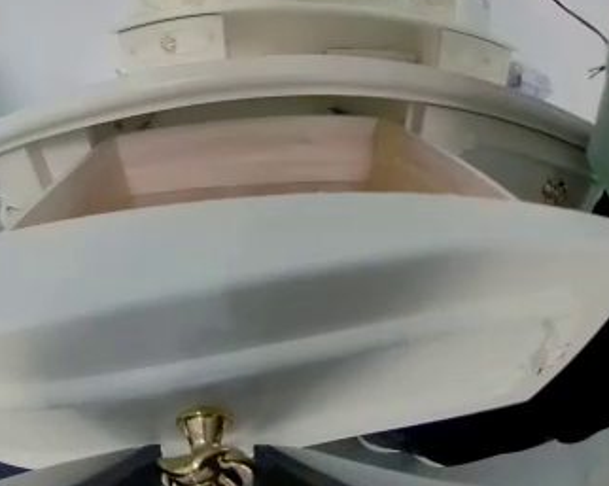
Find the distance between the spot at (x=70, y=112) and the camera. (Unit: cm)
18.8 cm
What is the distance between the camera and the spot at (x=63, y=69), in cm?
44.8 cm
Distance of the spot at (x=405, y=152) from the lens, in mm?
294 mm
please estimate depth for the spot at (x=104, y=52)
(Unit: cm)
46.5 cm
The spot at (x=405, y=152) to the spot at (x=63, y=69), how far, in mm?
677 mm
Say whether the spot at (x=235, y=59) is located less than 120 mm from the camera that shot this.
no
